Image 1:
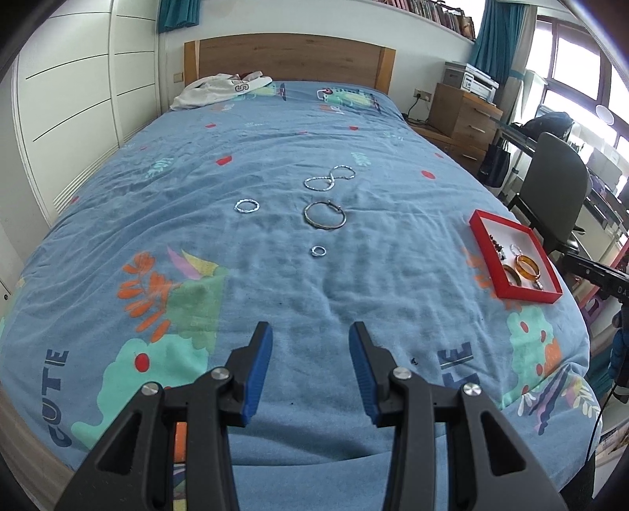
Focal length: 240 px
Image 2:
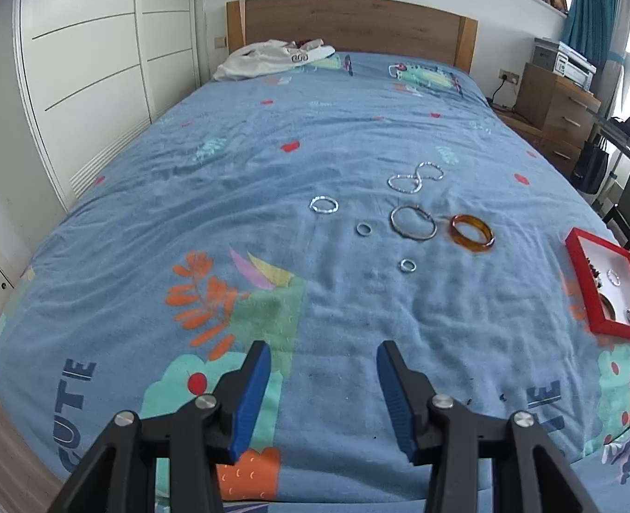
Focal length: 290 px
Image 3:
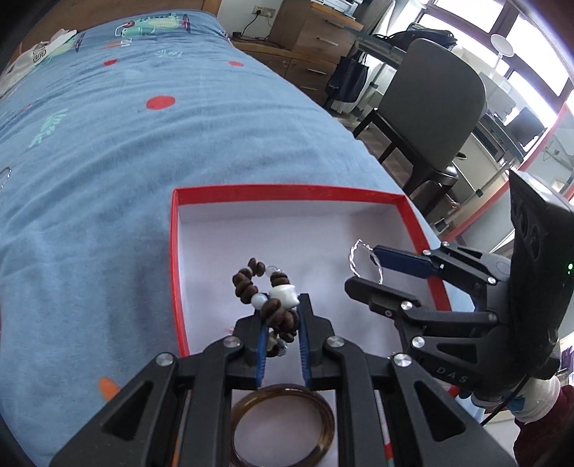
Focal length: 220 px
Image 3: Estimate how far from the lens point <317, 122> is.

312 millimetres

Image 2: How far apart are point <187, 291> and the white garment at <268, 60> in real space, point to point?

1337 millimetres

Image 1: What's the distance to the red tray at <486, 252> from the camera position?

375 millimetres

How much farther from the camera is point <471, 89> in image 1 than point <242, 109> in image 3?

936 millimetres

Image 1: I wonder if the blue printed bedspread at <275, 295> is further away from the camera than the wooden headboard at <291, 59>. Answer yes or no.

no

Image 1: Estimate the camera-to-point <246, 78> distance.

1112 millimetres

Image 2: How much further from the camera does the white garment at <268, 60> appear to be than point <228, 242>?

807 millimetres

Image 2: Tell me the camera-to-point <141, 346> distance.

267 millimetres

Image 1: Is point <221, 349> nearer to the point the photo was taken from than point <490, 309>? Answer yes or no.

yes

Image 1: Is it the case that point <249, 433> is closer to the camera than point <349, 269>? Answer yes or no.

yes

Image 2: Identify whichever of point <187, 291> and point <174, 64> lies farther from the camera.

point <174, 64>

